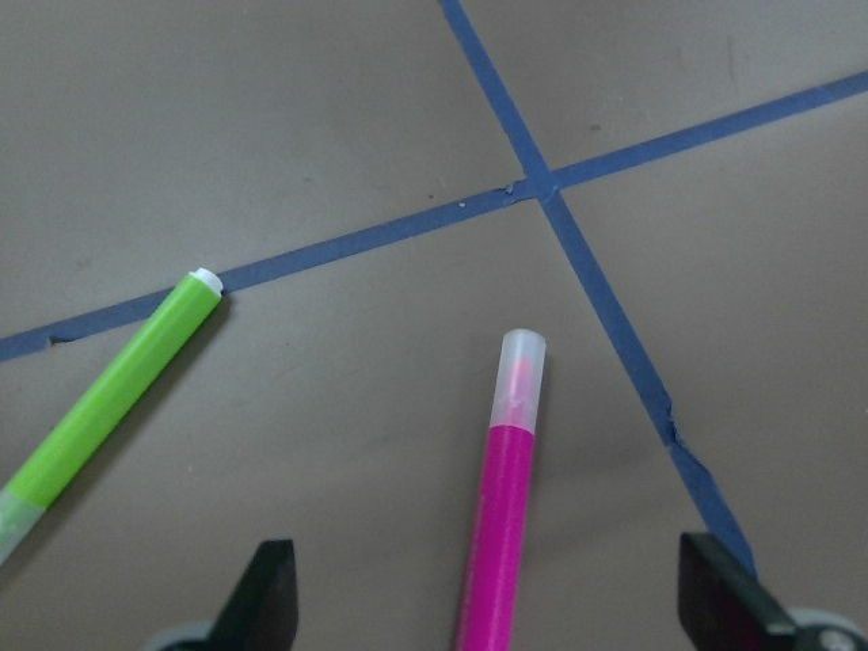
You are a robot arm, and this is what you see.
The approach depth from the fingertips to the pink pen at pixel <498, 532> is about 3.6 cm.
